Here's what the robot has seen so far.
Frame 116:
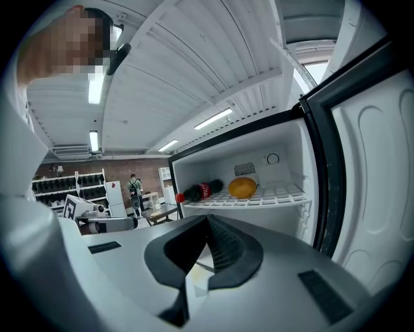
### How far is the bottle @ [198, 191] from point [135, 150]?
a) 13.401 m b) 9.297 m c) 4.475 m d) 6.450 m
c

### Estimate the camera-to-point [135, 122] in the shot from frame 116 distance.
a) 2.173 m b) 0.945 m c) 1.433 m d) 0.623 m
a

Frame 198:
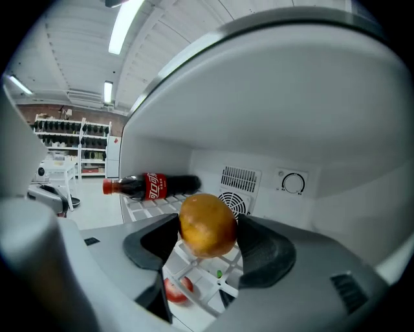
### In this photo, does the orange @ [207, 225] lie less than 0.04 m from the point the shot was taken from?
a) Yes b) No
b

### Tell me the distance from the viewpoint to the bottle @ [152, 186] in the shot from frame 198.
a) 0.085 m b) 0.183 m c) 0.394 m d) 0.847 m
b

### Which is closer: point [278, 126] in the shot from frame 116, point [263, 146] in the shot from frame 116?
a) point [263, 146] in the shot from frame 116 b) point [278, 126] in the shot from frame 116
b

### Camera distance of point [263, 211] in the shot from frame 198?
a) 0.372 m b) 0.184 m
b

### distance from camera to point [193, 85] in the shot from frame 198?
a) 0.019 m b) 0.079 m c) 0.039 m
c

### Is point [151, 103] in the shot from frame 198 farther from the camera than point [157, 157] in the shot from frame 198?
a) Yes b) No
b

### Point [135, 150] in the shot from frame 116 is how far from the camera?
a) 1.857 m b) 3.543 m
b

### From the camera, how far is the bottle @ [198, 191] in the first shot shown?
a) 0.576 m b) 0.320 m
b

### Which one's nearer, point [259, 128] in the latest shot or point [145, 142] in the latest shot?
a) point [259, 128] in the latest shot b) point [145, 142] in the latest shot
a

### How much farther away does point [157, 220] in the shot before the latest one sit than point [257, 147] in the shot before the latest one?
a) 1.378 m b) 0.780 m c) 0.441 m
a

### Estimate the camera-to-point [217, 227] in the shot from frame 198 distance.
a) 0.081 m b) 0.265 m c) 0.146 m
a

